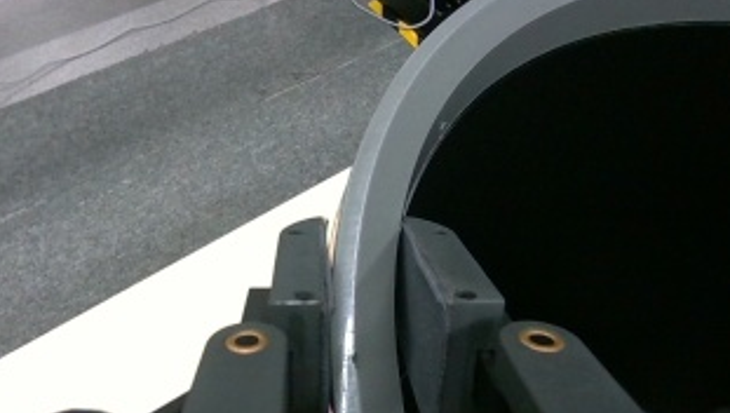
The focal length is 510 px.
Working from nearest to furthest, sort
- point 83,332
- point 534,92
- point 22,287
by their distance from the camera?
point 534,92, point 83,332, point 22,287

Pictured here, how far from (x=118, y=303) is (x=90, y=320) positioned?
23 mm

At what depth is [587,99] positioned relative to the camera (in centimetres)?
16.7

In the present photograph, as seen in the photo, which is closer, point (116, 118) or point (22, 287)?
point (22, 287)

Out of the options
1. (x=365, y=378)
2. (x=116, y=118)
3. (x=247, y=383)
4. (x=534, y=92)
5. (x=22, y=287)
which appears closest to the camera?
(x=247, y=383)

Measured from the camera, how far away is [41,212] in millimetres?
1120

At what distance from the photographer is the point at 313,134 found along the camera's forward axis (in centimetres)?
131.5

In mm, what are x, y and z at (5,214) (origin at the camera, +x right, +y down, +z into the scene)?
(-829, 18, 1106)

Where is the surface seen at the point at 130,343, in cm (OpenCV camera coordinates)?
(-17.1, 10.0, 35.5)

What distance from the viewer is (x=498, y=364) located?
0.227 feet

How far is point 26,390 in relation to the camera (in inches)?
12.97

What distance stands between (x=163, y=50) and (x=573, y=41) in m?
1.508

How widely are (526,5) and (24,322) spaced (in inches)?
45.23

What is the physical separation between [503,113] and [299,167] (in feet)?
3.667

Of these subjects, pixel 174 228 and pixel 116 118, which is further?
pixel 116 118

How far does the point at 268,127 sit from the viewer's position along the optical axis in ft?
4.320

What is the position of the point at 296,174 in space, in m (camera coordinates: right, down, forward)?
(-0.168, -0.076, 1.239)

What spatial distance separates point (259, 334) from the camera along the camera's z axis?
0.230ft

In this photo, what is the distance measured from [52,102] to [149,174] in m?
0.390

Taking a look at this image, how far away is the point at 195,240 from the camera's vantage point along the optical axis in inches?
43.91

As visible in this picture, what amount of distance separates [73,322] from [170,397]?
0.319ft

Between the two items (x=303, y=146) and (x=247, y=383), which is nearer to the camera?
(x=247, y=383)

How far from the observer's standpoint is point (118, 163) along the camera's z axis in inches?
47.82
